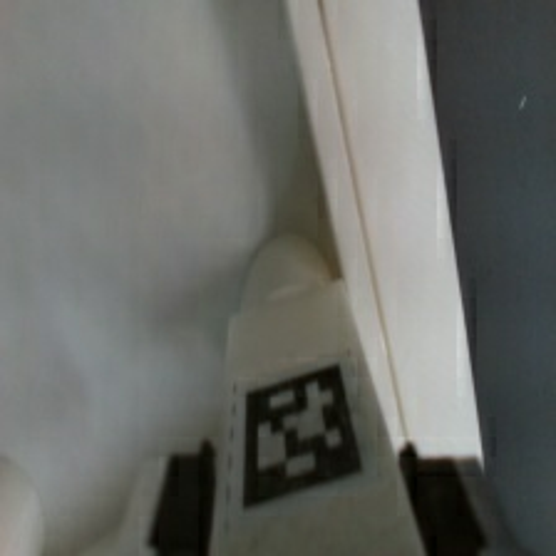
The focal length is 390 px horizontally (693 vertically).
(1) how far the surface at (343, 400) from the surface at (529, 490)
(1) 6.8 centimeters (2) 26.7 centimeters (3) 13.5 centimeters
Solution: 3
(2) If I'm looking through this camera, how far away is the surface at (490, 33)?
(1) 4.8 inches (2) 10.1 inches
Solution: 1
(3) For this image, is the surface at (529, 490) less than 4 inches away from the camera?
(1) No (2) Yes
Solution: 1
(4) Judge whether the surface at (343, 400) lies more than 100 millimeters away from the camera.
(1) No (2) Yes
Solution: 1
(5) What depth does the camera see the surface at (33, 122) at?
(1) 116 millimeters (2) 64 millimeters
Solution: 1
